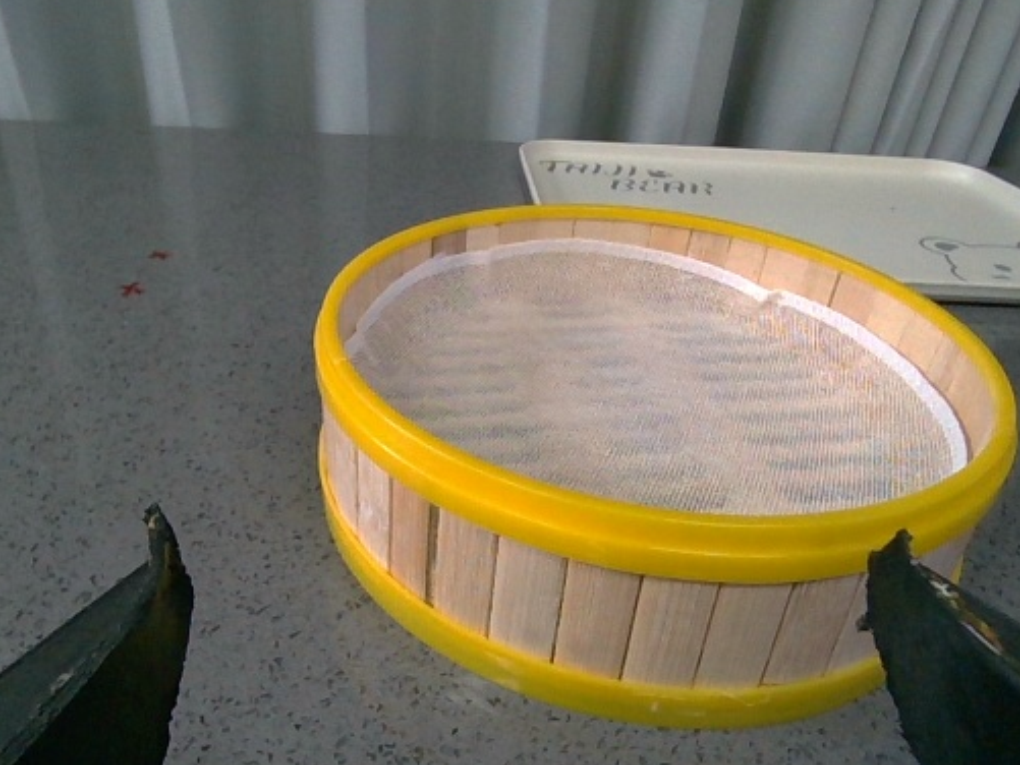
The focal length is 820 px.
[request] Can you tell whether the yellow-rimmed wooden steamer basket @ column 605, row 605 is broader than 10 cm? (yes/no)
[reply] Yes.
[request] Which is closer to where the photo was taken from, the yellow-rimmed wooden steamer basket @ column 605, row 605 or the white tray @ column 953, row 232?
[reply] The nearer one is the yellow-rimmed wooden steamer basket.
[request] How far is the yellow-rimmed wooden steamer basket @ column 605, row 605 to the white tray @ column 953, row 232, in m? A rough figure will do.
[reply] Close to 0.52 m.
